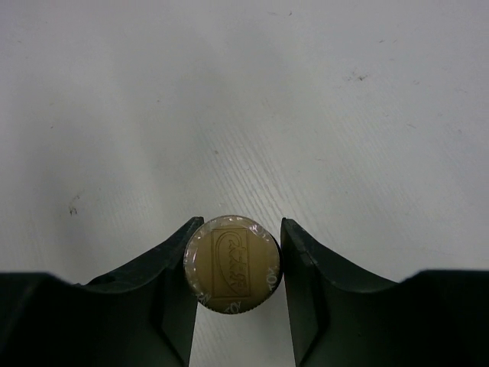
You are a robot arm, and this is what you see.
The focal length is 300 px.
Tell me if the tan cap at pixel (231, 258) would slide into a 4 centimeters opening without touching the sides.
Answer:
Yes
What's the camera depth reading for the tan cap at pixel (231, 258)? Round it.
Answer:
8 centimeters
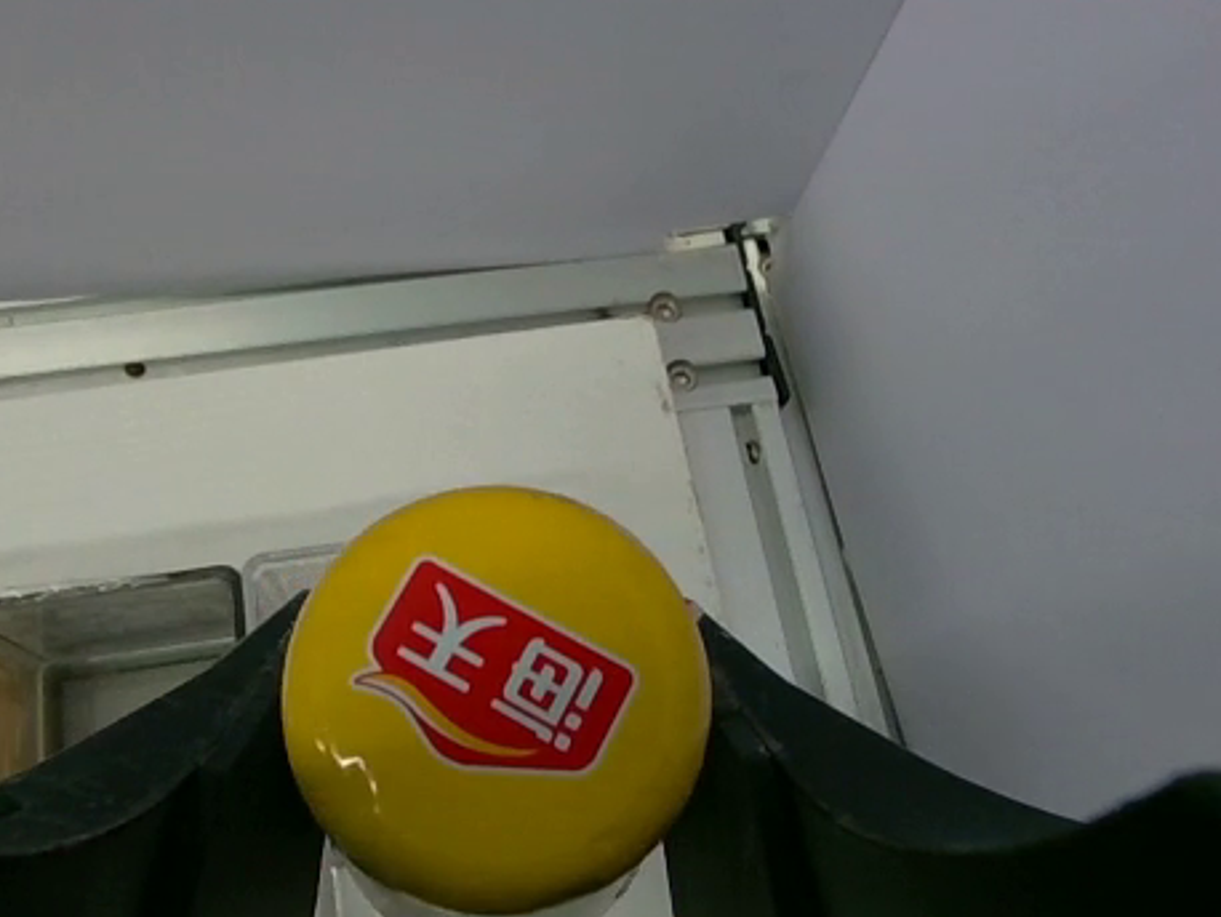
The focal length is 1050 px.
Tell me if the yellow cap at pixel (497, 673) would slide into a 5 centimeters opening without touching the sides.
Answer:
Yes
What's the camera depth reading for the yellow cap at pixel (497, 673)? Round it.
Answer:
9 centimeters
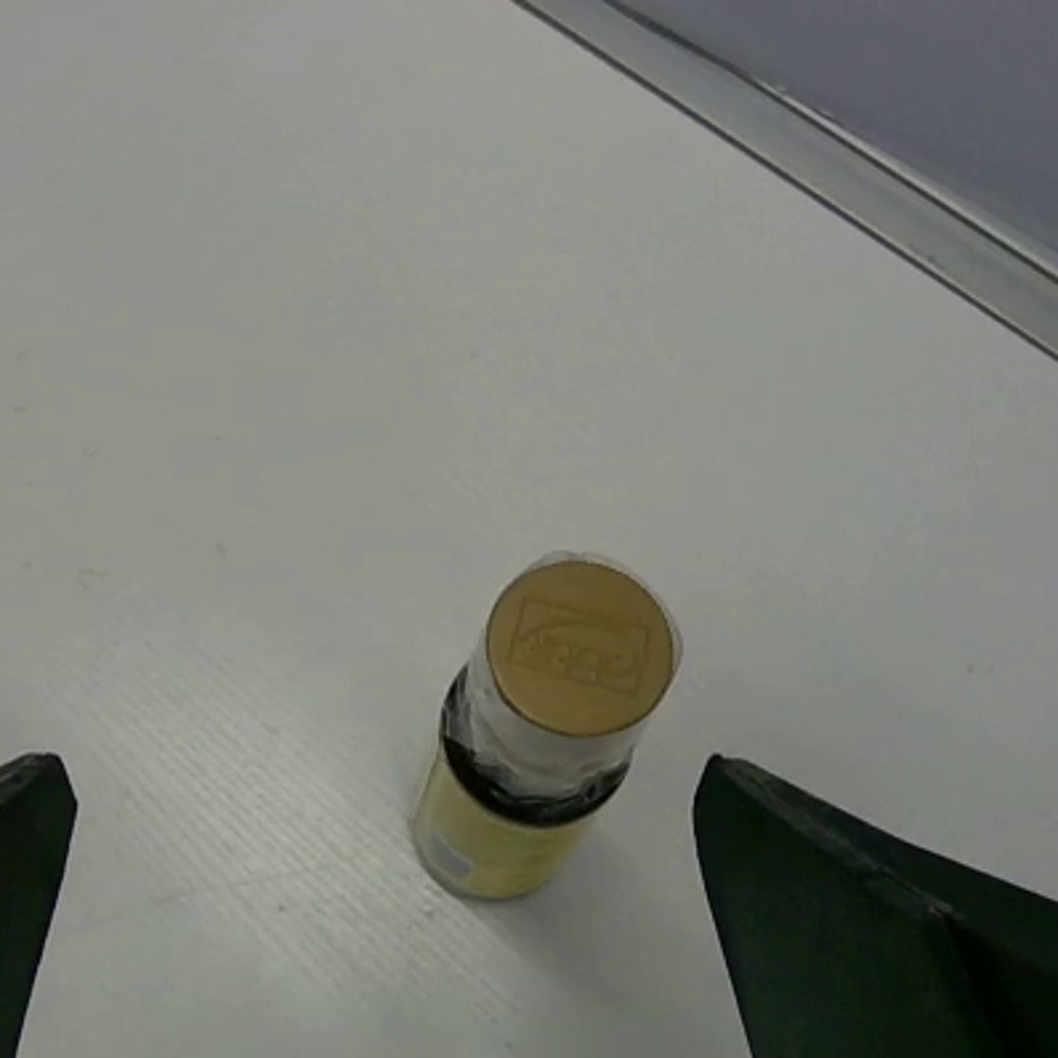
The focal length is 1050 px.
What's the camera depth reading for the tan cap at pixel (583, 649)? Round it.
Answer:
15 centimeters
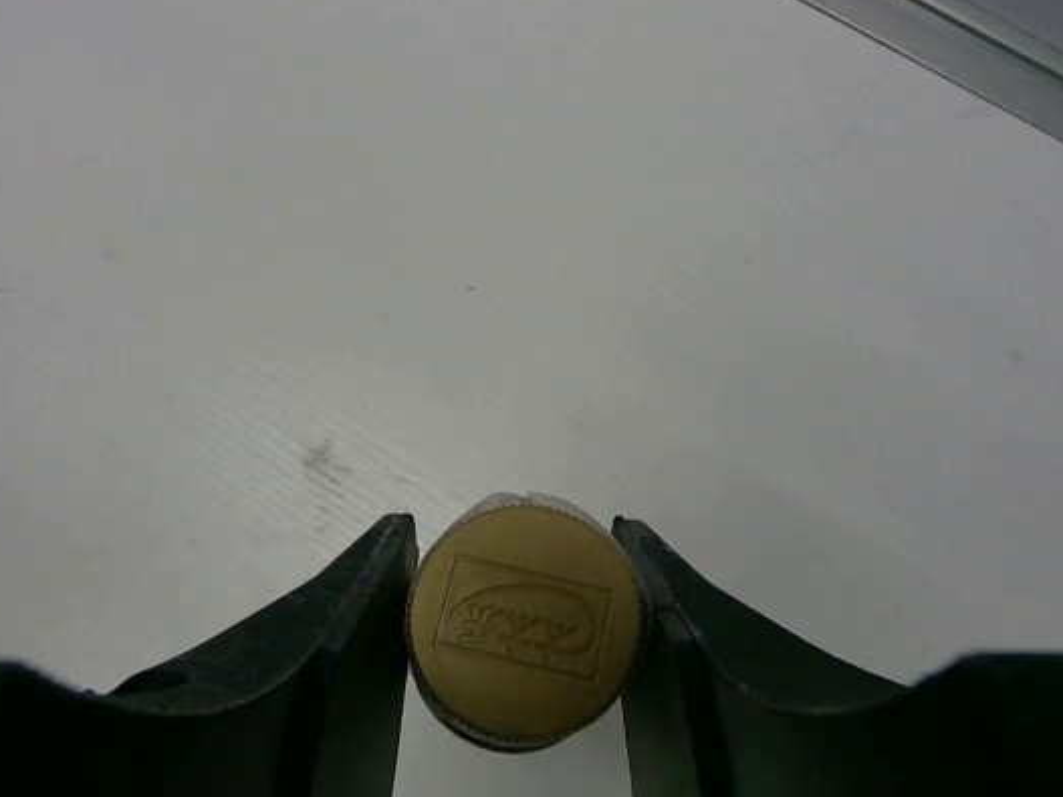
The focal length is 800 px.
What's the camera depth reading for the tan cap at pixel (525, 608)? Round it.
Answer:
9 centimeters
